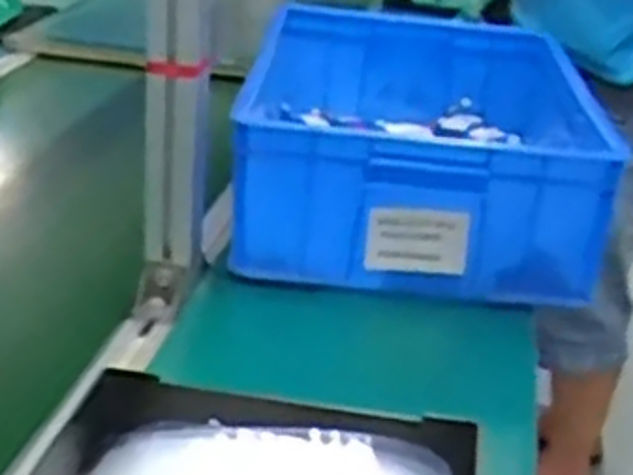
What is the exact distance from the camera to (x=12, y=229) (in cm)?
188.0

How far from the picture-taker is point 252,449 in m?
0.70

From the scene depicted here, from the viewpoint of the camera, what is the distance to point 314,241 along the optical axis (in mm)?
1002

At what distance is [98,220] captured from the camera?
6.114ft

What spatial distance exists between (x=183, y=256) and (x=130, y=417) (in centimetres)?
24.3

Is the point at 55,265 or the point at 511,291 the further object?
the point at 55,265

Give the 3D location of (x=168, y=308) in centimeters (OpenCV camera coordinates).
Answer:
(-12.3, 6.0, 93.8)

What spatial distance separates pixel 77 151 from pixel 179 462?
118.6cm

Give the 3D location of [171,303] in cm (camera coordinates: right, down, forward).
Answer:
(-12.3, 5.6, 95.9)

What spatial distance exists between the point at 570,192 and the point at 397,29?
20.88 inches

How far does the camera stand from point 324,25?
1.38 m

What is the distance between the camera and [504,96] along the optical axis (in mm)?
1356

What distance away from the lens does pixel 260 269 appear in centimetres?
101.5

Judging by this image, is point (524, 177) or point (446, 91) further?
point (446, 91)

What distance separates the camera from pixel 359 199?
0.98 m

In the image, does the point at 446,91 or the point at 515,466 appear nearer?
the point at 515,466

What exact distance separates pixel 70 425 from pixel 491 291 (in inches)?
16.57

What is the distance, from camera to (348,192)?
97.3 cm

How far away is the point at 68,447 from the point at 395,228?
15.01 inches

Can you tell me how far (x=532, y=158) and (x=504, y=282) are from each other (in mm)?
112

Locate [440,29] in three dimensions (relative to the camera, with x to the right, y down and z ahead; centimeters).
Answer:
(15.5, -26.0, 142.0)

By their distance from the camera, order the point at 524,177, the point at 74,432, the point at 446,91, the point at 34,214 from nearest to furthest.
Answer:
1. the point at 74,432
2. the point at 524,177
3. the point at 446,91
4. the point at 34,214

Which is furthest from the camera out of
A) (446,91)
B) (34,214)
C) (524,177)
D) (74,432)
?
(34,214)
